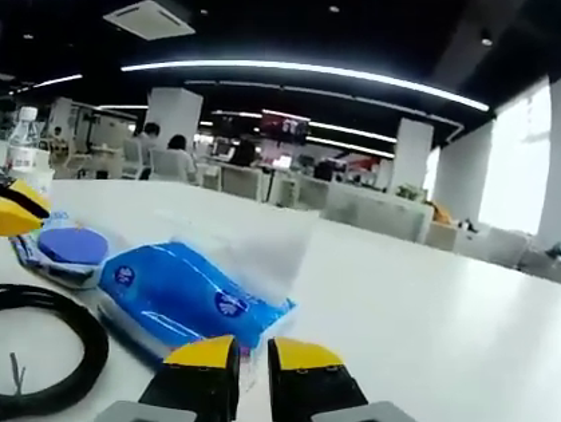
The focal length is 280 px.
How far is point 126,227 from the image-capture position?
0.439 metres

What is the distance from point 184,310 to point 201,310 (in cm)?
1.4

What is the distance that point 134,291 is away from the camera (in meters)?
0.181

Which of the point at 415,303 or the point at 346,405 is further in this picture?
the point at 415,303

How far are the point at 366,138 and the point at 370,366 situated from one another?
547.6cm

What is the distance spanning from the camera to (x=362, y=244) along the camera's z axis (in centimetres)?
74.7

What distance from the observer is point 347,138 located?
5.286m

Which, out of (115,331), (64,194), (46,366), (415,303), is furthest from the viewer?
(64,194)

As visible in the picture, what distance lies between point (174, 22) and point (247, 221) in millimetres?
3443

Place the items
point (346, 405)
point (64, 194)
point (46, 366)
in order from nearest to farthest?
point (346, 405), point (46, 366), point (64, 194)

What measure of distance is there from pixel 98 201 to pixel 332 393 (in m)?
0.662

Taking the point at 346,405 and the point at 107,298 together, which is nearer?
the point at 346,405

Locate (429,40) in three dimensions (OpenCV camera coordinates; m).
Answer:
(2.005, -2.179, 2.861)

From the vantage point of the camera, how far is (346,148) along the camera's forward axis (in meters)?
5.303

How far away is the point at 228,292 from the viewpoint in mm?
168

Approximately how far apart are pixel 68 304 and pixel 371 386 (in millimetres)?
248

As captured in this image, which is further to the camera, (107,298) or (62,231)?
(62,231)

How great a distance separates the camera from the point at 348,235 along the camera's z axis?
0.835 meters

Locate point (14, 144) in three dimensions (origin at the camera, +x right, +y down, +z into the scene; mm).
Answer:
(-411, -109, 289)

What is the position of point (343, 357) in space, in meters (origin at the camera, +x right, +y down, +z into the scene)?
(0.059, 0.129, 0.227)

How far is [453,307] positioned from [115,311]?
467 millimetres

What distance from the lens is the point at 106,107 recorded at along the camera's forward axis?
454.5cm

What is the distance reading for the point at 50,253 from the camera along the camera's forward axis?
23.9 cm
